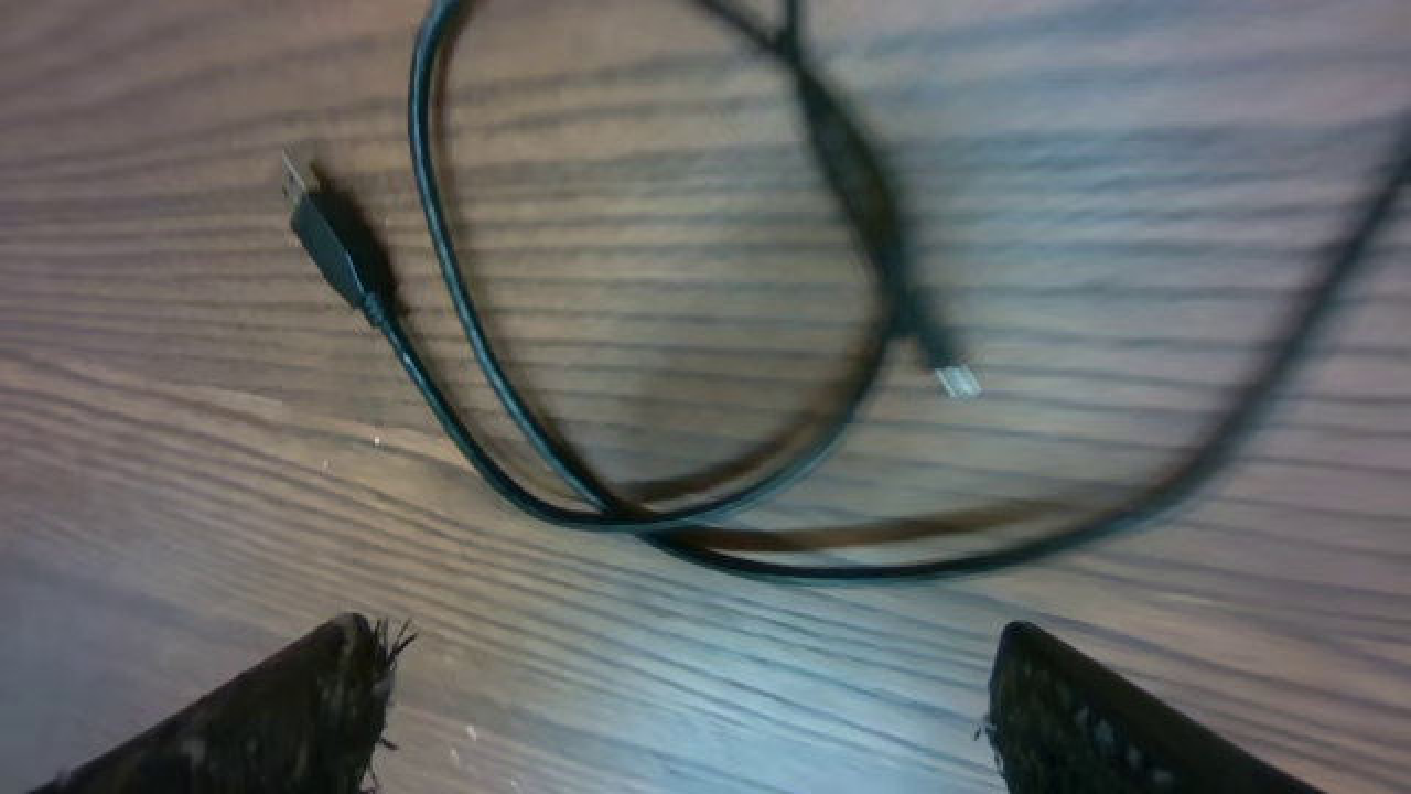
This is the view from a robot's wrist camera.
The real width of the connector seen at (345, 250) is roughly 17 millimeters.
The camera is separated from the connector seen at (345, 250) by 180 millimeters.
